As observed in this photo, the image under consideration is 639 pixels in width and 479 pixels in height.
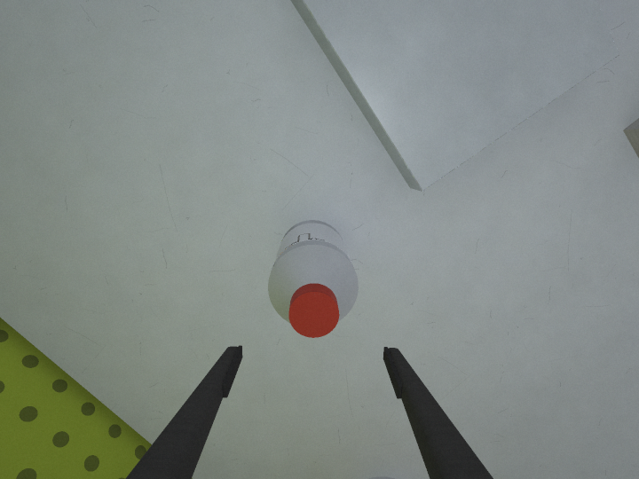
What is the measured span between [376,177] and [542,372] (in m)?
0.295

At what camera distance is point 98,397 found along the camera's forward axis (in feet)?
1.148

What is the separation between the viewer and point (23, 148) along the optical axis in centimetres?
28.4

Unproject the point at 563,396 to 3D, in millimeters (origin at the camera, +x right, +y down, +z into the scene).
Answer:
(283, 183, 367)

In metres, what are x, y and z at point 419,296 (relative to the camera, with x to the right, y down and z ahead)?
(0.105, 0.060, 0.331)

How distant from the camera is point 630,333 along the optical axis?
13.74 inches

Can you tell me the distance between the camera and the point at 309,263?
209mm

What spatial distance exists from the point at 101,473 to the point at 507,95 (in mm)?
512

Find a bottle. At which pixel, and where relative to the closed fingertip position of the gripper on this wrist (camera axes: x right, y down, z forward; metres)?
(312,278), offset (-0.001, -0.033, 0.037)

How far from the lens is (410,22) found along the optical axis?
0.237 meters

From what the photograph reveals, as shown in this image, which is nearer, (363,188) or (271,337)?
(363,188)

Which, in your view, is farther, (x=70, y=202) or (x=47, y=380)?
(x=47, y=380)

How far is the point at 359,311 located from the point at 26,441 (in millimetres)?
329

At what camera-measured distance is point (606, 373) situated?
36.1cm

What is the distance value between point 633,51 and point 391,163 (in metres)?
0.231

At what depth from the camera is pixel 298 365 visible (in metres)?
0.347

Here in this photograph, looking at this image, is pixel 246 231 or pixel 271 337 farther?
pixel 271 337

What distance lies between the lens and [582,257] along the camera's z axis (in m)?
0.326
